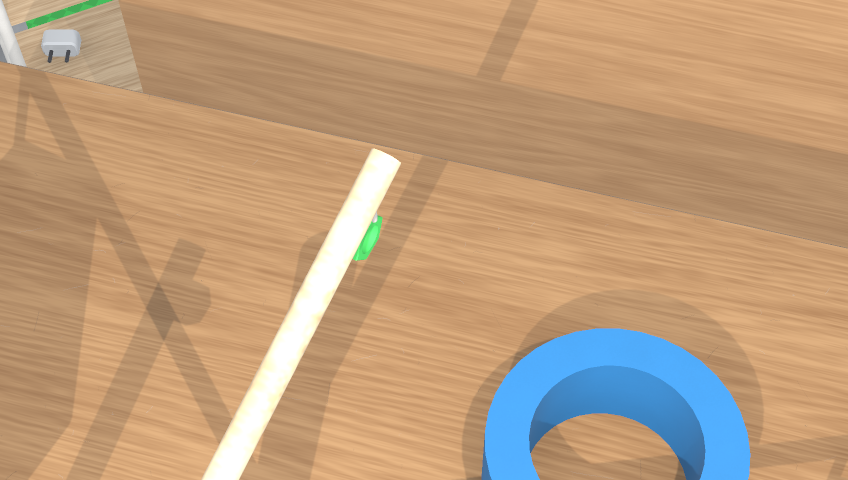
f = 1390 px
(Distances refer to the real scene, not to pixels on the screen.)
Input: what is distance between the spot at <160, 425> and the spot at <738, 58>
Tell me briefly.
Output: Around 18.4 inches.
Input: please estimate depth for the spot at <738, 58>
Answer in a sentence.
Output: It's 35.9 inches away.
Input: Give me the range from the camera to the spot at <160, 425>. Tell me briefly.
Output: About 25.9 inches from the camera.
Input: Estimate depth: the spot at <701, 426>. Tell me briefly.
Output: Roughly 23.8 inches.
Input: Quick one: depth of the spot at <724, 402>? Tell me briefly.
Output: Maybe 24.0 inches.
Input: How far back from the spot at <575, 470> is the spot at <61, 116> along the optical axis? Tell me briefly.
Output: 4.6 inches more distance.
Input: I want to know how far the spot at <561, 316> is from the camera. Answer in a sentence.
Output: It's roughly 27.2 inches from the lens.
